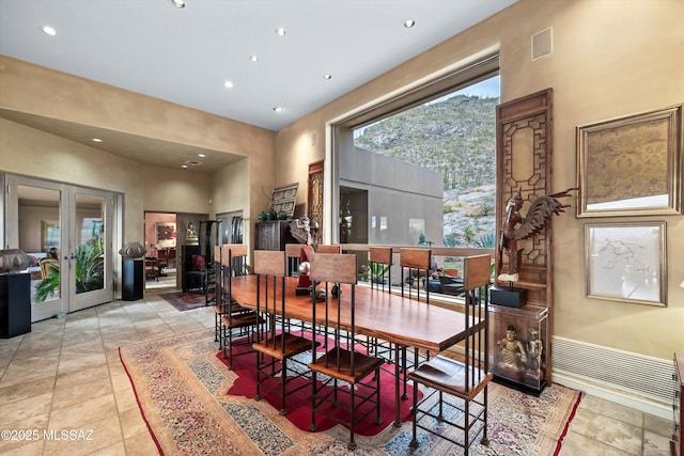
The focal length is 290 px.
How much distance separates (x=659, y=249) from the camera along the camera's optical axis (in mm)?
2266

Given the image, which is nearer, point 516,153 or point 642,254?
point 642,254

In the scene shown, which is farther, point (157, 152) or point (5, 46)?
point (157, 152)

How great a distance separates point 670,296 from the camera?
2227mm

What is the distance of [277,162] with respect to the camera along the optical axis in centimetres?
665

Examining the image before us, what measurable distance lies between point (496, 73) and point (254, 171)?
4775 millimetres

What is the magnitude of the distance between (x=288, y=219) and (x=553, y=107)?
4.34 m

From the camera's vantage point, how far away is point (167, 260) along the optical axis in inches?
435

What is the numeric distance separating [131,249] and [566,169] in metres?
7.41

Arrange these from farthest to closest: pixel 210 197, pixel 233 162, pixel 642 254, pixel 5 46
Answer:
1. pixel 210 197
2. pixel 233 162
3. pixel 5 46
4. pixel 642 254

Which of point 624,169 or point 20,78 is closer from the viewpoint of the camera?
point 624,169

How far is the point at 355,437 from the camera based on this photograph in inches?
78.5

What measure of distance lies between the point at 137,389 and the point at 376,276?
121 inches

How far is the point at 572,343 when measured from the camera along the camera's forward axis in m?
2.66

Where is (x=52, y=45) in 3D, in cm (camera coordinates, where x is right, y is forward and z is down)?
(-361, 367, -229)

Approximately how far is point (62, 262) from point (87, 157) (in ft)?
6.44

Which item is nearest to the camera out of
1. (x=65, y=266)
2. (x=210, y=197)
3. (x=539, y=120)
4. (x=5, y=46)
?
(x=539, y=120)

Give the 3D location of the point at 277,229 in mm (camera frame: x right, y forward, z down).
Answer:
(-1210, 5500, 20)

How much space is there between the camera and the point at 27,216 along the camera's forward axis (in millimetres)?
4648

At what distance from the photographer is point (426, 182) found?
13.9 feet

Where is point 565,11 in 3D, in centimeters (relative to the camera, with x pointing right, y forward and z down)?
(207, 272, -201)

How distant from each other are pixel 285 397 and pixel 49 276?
5.21 metres

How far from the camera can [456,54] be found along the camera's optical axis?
3518mm
